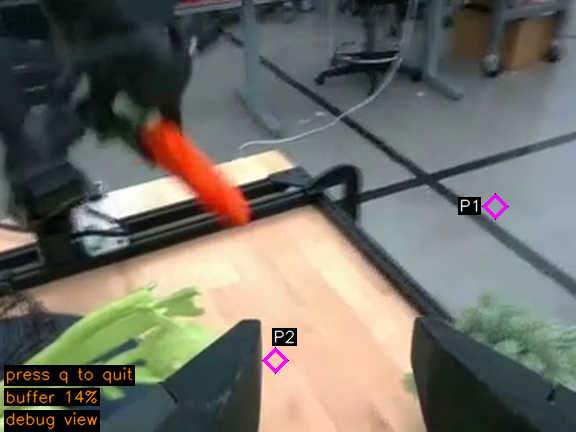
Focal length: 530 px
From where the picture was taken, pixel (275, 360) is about 0.6 m away.
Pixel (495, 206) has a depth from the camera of 2.3 m.
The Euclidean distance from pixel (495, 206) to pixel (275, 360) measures 2.0 m.
